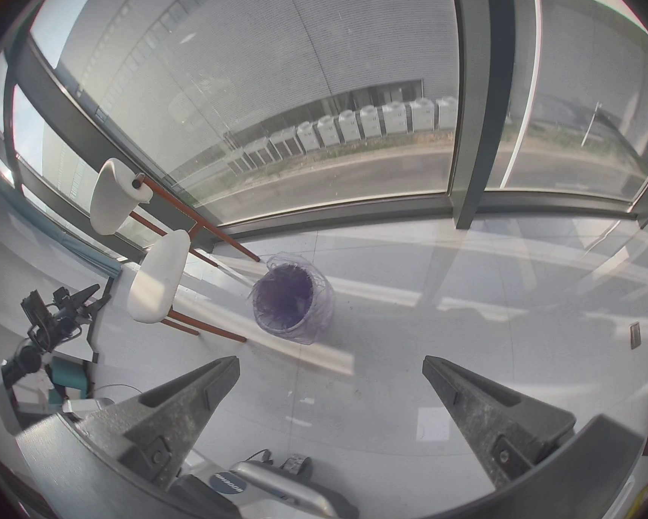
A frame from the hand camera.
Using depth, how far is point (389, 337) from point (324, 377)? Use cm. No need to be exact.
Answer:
28 cm
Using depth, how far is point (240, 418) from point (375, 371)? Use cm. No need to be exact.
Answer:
62 cm
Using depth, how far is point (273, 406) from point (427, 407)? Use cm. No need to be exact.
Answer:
57 cm
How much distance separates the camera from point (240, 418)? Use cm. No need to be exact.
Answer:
65 cm
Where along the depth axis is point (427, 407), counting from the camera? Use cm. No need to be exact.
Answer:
49 cm
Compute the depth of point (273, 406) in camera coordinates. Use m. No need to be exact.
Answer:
0.65 m
